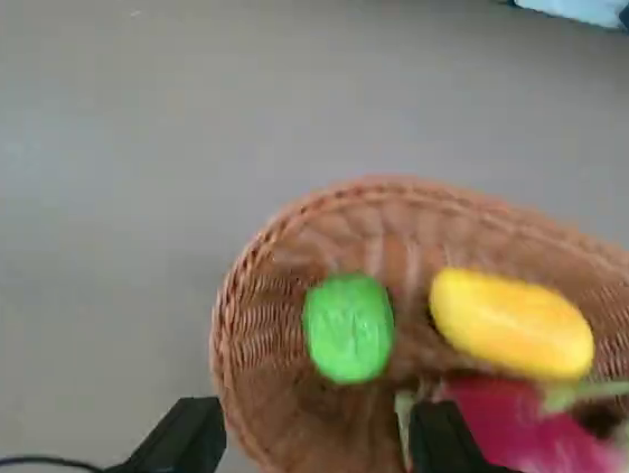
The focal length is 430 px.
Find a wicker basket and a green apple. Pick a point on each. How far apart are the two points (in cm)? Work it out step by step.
Wicker basket: pixel (228, 337), depth ≈ 29.8 cm
Green apple: pixel (348, 327), depth ≈ 28.3 cm
Difference across the image ≈ 8.3 cm
Depth difference = 29.8 − 28.3 = 1.5 cm
Total distance = √(difference across the image² + depth difference²) = √(8.3² + 1.5²) = 8.4 cm
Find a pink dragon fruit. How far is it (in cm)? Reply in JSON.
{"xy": [514, 430], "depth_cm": 25.2}
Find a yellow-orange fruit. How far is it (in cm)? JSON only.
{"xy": [510, 323], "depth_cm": 28.8}
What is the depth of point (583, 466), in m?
0.245
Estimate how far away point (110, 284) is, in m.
0.369
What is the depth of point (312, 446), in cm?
33.3
